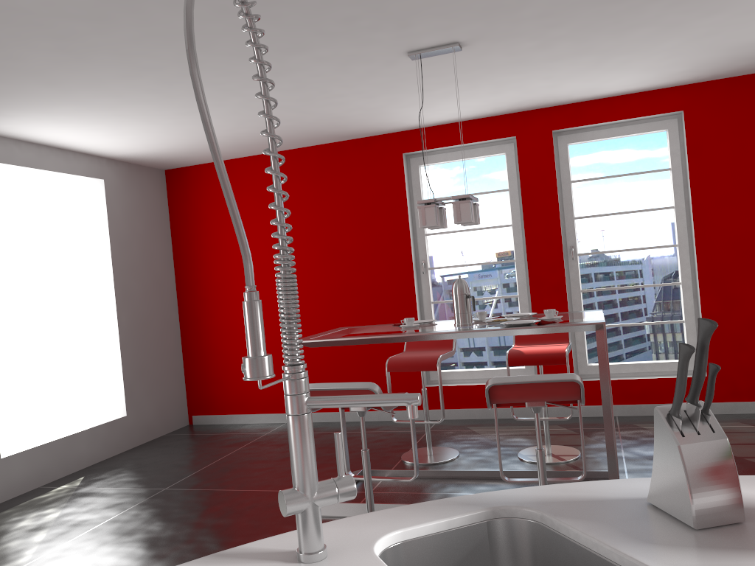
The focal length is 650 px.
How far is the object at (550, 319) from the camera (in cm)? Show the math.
Opposite edges: (538, 319), (562, 317)
Physical size ≈ 13.5 cm
Apparent size = sqrt((562 - 538)^2 + (319 - 317)^2) = 24 px
Depth = focal length * physical size / apparent size = 650 * 13.5 / 24 = 365.6 cm
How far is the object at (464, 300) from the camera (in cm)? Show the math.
Opposite edges: (461, 277), (465, 328)
Physical size ≈ 29.6 cm
Apparent size = sqrt((465 - 461)^2 + (328 - 277)^2) = 51 px
Depth = focal length * physical size / apparent size = 650 * 29.6 / 51 = 377.3 cm
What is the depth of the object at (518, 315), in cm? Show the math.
Opposite edges: (504, 315), (534, 314)
Physical size ≈ 18.1 cm
Apparent size = sqrt((534 - 504)^2 + (315 - 314)^2) = 30 px
Depth = focal length * physical size / apparent size = 650 * 18.1 / 30 = 392.2 cm
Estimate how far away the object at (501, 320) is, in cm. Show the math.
Opposite edges: (482, 321), (518, 318)
Physical size ≈ 20.6 cm
Apparent size = sqrt((518 - 482)^2 + (321 - 318)^2) = 36 px
Depth = focal length * physical size / apparent size = 650 * 20.6 / 36 = 371.9 cm
